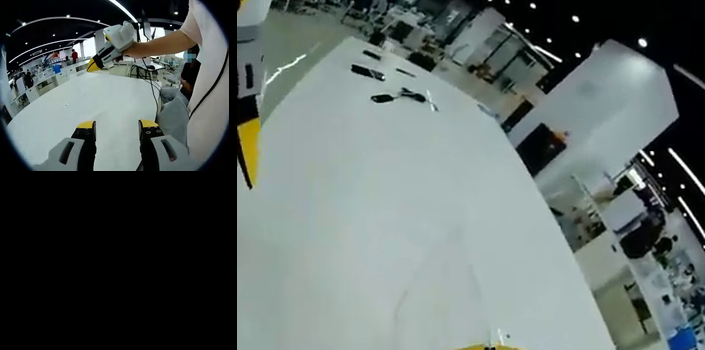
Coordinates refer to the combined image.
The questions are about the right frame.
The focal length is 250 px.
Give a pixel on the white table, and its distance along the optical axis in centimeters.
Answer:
(345, 277), 33.3 centimeters

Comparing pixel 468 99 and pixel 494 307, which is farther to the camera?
pixel 468 99

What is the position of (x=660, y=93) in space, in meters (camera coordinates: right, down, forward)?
(2.229, -1.156, 2.254)

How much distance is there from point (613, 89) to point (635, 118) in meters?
0.436

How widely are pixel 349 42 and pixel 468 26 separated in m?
4.823

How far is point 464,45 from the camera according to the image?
527.7 cm

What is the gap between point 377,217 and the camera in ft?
1.534

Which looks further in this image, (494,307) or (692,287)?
(692,287)

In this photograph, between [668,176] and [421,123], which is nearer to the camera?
[421,123]

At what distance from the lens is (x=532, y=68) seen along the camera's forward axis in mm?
5641

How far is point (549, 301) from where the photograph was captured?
0.622 meters

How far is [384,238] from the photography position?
1.454 ft

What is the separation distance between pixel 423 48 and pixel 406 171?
4.945 metres

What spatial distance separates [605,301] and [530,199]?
328.9 centimetres

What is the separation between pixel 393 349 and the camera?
11.36 inches

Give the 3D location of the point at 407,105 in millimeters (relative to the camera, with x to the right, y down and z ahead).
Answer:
(-254, -287, 959)

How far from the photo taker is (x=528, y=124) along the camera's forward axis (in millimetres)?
3201

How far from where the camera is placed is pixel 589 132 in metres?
2.510
